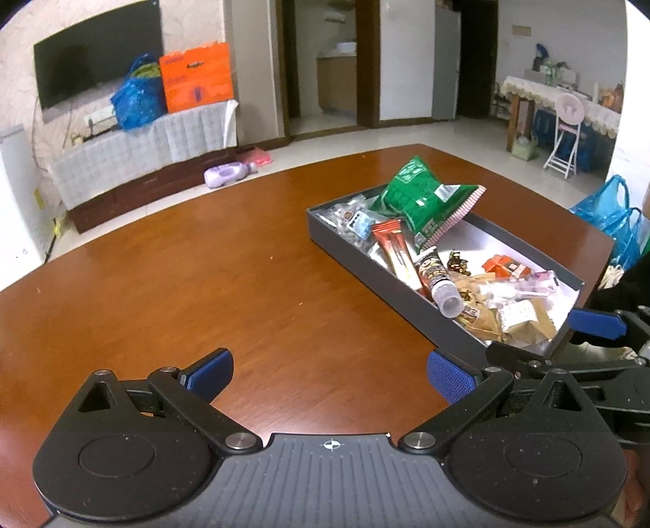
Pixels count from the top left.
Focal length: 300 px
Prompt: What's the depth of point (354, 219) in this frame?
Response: About 37.8 cm from the camera.

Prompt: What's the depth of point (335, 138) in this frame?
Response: About 241.5 cm from the camera.

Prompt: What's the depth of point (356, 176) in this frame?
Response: About 56.6 cm from the camera.

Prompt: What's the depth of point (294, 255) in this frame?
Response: About 38.6 cm from the camera.

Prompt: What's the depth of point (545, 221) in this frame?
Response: About 43.7 cm from the camera.

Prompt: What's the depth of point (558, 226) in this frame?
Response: About 42.7 cm from the camera.

